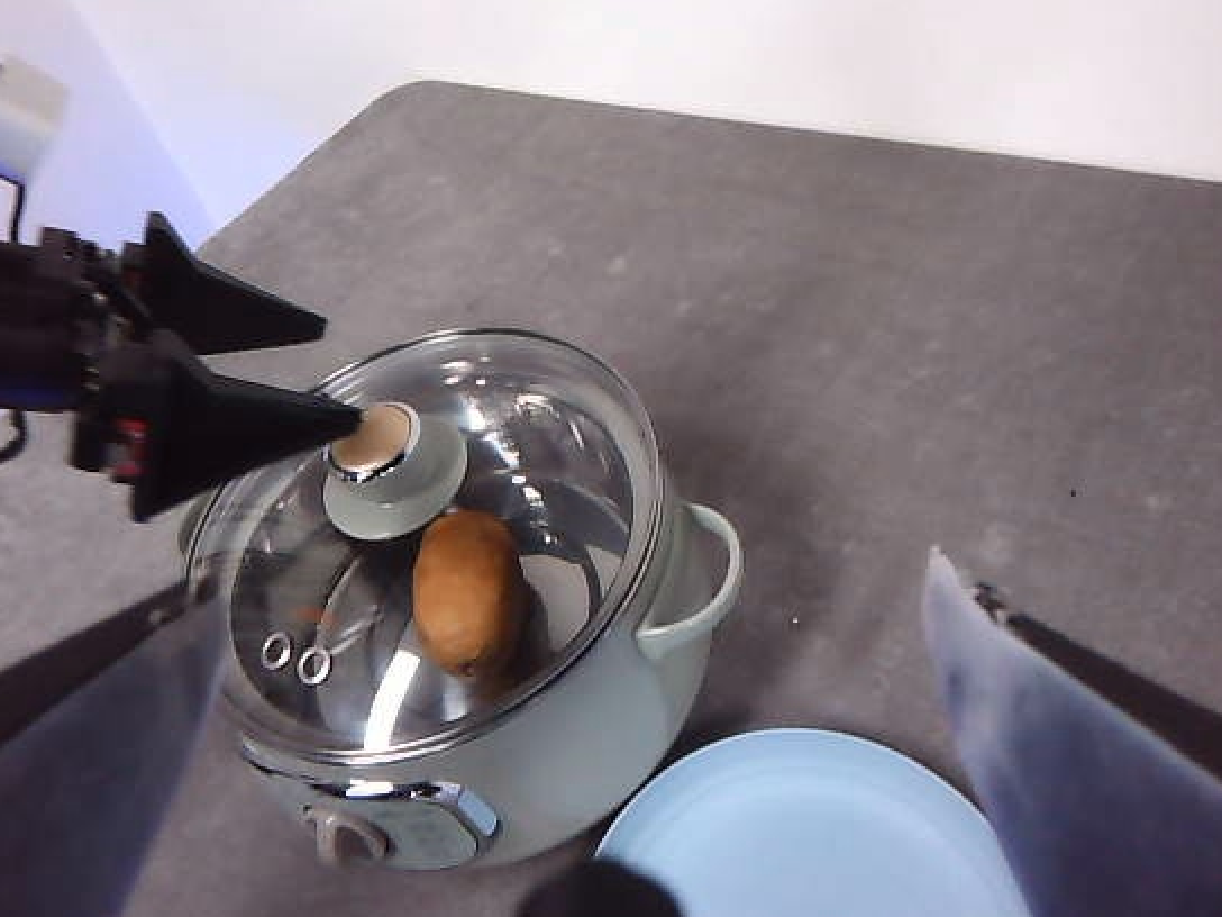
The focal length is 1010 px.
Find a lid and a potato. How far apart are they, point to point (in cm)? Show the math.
Lid: pixel (333, 677), depth ≈ 9.8 cm
Potato: pixel (468, 592), depth ≈ 48.3 cm
Gap across the image ≈ 7.1 cm
Depth gap = 48.3 - 9.8 = 38.5 cm
Straight-line distance = sqrt(gap across the image^2 + depth gap^2) = sqrt(7.1^2 + 38.5^2) = 39.1 cm
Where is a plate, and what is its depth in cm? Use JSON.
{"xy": [713, 828], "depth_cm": 48.2}
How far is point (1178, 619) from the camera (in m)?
0.496
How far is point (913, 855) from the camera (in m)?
0.082
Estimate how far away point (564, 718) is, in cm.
42.6
